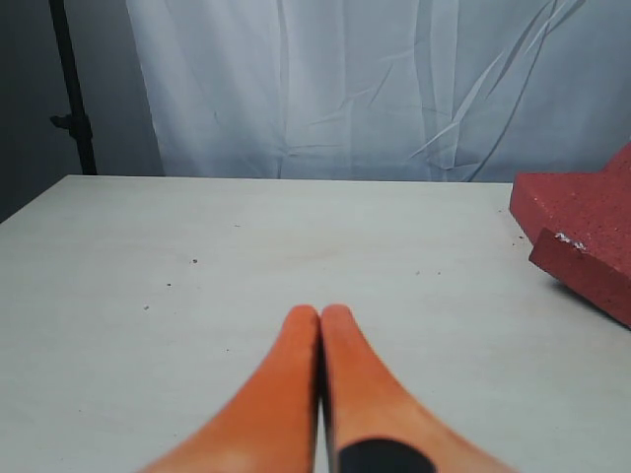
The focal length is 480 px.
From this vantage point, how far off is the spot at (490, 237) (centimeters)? 54.5
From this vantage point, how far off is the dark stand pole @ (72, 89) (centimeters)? 71.0
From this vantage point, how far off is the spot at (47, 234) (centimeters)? 56.6
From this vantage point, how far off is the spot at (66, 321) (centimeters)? 42.5
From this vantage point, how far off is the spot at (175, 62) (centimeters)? 69.3
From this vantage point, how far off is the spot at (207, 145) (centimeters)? 74.8
